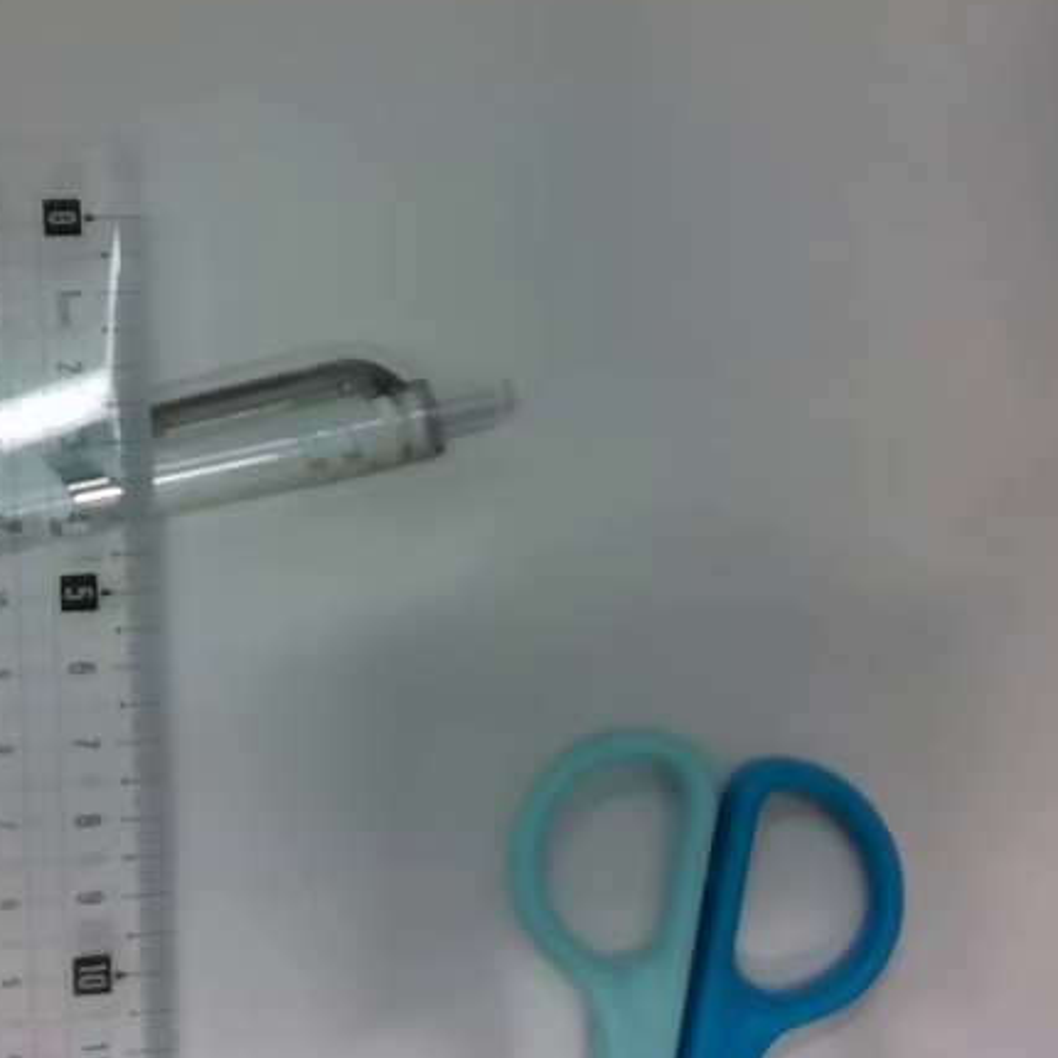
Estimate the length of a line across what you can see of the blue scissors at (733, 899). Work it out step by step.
Real size ≈ 5.3 cm
Opposite edges: (513, 899), (904, 899)
Apparent size = 904 - 513 = 391 px
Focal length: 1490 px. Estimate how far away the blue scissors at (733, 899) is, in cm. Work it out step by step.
Distance from the camera = focal length * real size / apparent size = 1490 * 5.3 / 391 = 20.2 cm
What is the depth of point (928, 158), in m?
0.22
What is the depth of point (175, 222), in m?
0.21
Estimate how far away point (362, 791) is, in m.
0.20
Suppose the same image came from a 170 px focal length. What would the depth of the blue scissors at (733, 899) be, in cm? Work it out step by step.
Distance from the camera = focal length * real size / apparent size = 170 * 5.3 / 391 = 2.3 cm
